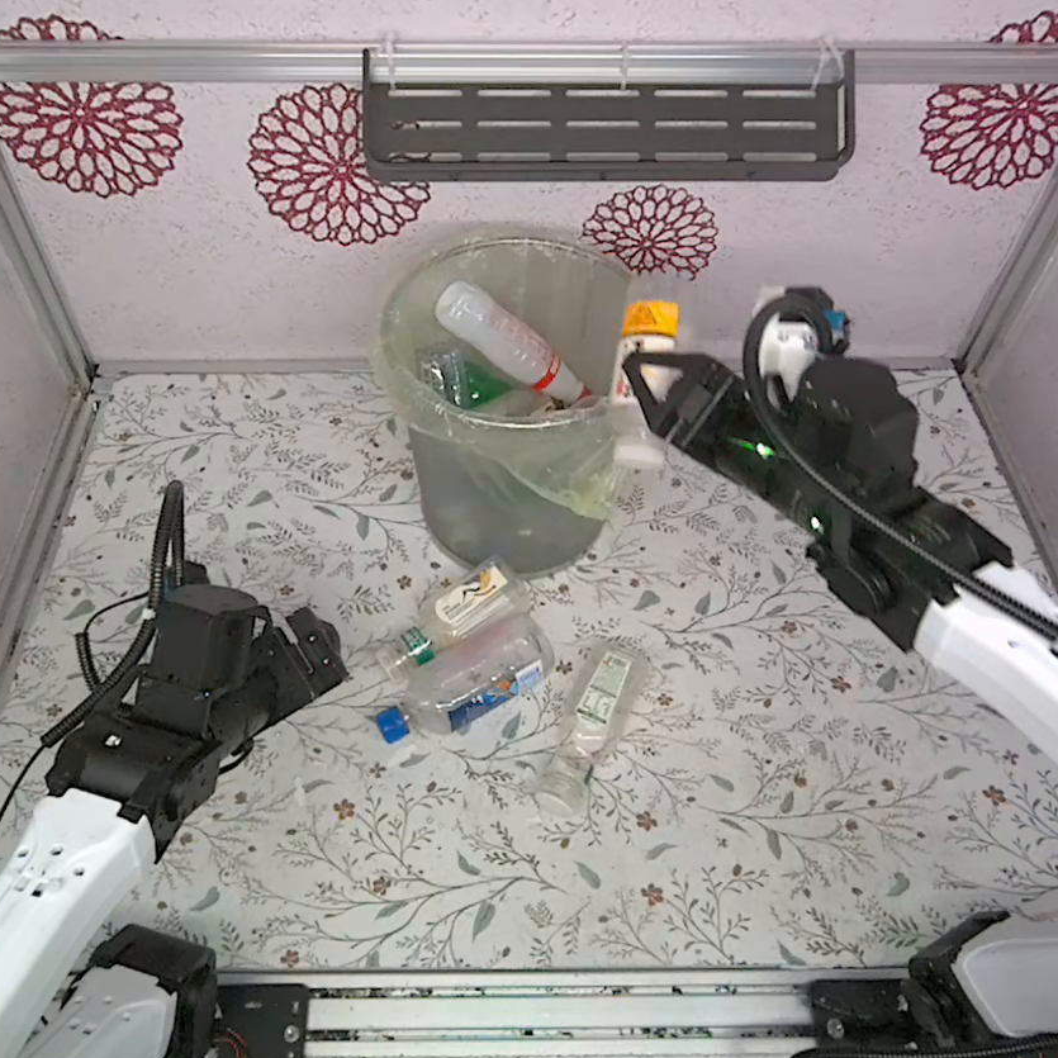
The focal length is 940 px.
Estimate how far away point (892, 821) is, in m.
0.87
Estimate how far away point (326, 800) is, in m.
0.88
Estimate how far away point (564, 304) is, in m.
0.99
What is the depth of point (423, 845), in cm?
85.5
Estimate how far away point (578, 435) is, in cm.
80.7
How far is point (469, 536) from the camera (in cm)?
103.1
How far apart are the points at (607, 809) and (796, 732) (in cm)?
20.5
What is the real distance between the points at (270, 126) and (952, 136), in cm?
74.7
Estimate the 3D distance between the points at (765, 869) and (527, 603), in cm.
33.8
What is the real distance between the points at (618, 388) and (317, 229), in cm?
55.0
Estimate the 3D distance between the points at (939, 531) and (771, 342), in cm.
17.8
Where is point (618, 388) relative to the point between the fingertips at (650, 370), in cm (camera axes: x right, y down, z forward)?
-2.8, 1.5, -2.0
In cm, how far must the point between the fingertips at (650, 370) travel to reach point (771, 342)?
10.8
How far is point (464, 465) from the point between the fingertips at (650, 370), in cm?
23.3
